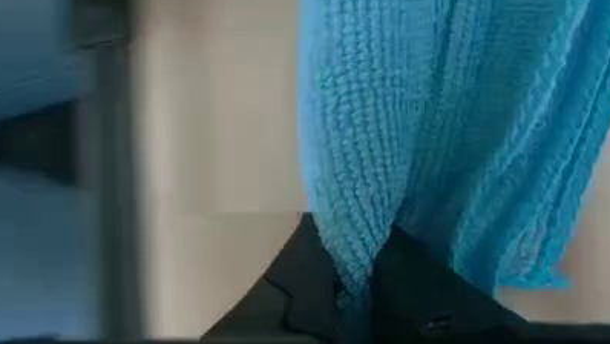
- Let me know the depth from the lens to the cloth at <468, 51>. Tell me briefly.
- It's about 10.7 cm away.
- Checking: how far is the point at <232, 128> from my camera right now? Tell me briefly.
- Maybe 11.6 cm.
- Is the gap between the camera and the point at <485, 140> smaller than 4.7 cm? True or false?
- false
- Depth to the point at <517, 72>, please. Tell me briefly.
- Maybe 10.7 cm.
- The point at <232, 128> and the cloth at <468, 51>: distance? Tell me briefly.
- About 5.5 cm, straight-line.
